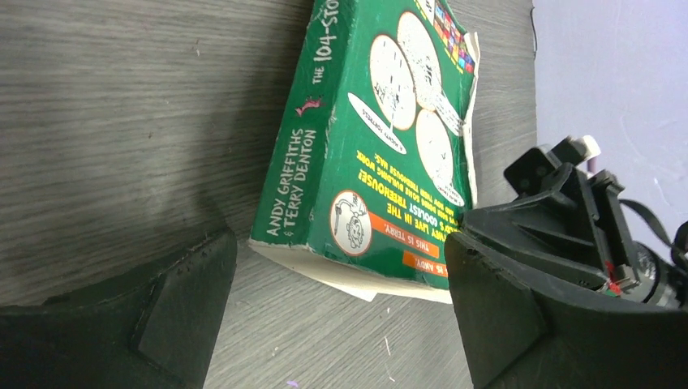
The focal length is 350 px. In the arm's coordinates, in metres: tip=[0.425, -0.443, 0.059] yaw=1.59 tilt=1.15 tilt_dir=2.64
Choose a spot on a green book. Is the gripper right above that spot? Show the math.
Green book: at (368, 190)
Spot straight below the gripper: (337, 238)
Error right in the image: about -0.002 m
Error up in the image: about 0.020 m
Image right, in the arm's axes = (cos(yaw), sin(yaw)) = (cos(1.59), sin(1.59)) = (-0.019, 1.000)
Image up, in the arm's axes = (-sin(yaw), cos(yaw)) = (-1.000, -0.019)
Move = error right * image right + error up * image up = -0.002 * (-0.019, 1.000) + 0.020 * (-1.000, -0.019) = (-0.020, -0.002) m
Goal = tip + move = (0.425, -0.443) + (-0.020, -0.002) = (0.405, -0.445) m
Length of the move = sqrt((-0.020)^2 + (-0.002)^2) = 0.02010 m
Lined up (within 0.02 m)? 0.02010 >= 0.02, so no
